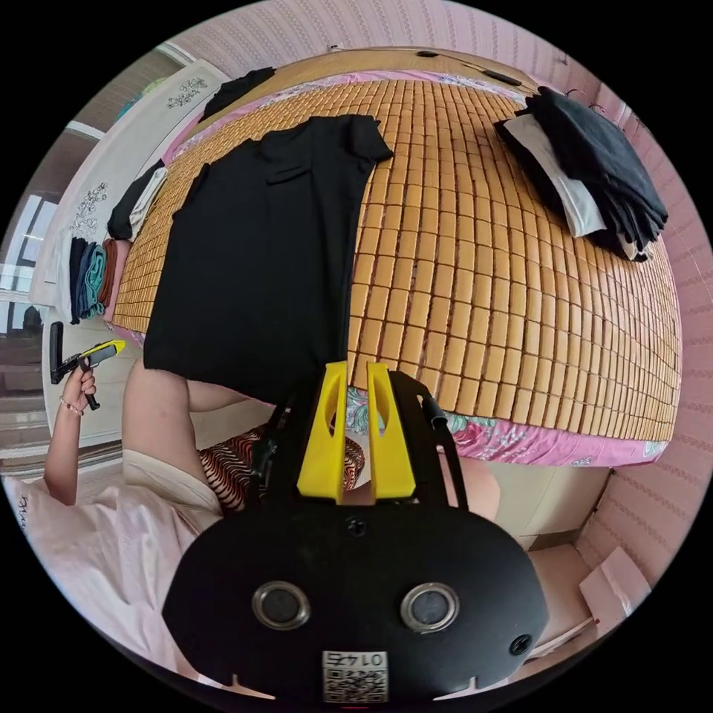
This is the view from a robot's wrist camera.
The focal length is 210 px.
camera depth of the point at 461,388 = 0.203 metres
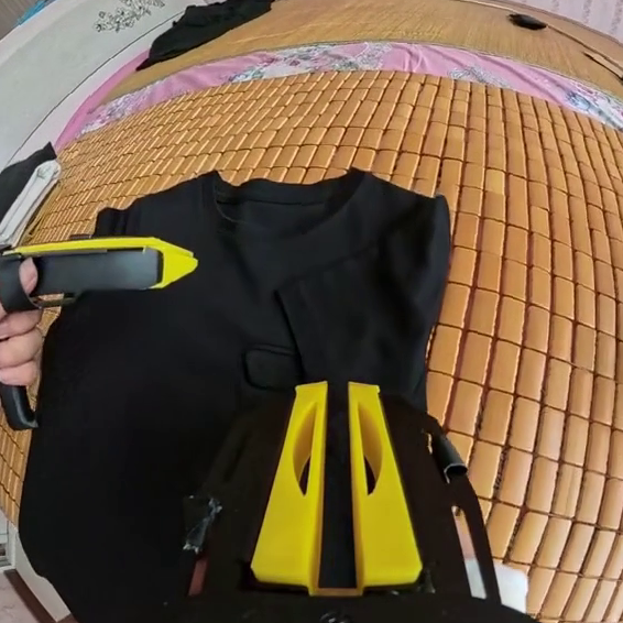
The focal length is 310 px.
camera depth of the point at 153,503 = 0.208 metres
